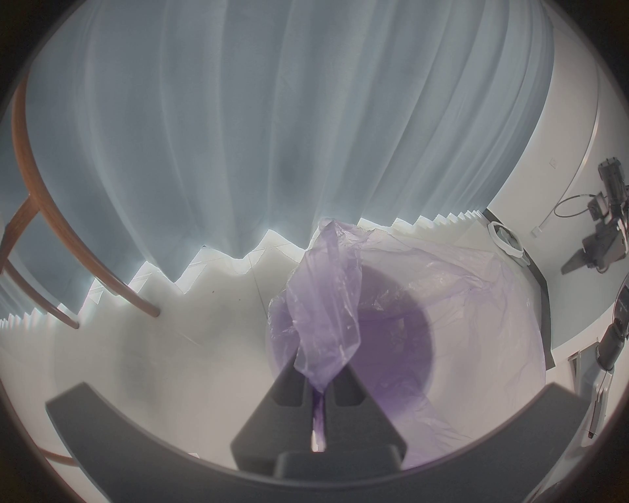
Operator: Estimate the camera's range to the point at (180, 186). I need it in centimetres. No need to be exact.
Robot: Its depth is about 30 cm.
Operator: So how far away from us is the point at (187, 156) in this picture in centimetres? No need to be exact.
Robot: The depth is 25 cm.
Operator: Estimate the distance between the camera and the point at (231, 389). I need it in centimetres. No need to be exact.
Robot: It's about 27 cm away.
